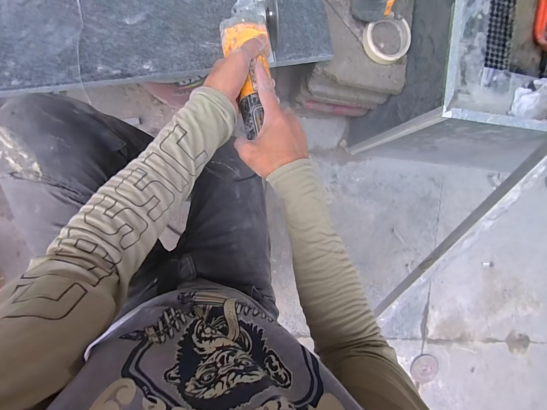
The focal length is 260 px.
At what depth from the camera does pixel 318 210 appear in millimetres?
330

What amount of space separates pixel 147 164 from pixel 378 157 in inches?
29.86

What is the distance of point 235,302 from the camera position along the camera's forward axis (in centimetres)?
33.4

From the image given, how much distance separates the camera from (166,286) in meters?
0.414

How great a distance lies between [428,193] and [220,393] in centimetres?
93.0

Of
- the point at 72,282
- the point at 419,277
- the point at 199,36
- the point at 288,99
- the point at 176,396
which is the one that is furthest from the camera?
the point at 288,99

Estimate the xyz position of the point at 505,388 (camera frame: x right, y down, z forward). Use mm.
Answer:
(880, 694, 988)

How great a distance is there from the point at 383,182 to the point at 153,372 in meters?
0.843

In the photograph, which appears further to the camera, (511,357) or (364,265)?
(511,357)

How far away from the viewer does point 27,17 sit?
427mm

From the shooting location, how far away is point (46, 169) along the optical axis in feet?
0.947

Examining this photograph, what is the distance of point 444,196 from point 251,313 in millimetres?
881

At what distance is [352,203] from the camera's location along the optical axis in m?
0.868

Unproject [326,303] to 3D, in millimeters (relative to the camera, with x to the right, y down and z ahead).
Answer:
(68, 125, 330)

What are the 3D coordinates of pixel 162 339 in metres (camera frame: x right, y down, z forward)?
(-0.124, 0.150, 0.291)

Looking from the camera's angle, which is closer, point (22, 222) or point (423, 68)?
point (22, 222)

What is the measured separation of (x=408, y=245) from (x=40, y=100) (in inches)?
38.93

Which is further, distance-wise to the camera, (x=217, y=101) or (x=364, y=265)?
(x=364, y=265)

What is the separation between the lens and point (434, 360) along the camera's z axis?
3.086 feet

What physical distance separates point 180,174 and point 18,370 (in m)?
0.225

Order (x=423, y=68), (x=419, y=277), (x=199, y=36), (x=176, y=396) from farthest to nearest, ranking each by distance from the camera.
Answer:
(x=419, y=277), (x=423, y=68), (x=199, y=36), (x=176, y=396)

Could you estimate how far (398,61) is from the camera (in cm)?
55.3

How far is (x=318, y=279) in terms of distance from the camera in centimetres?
33.5
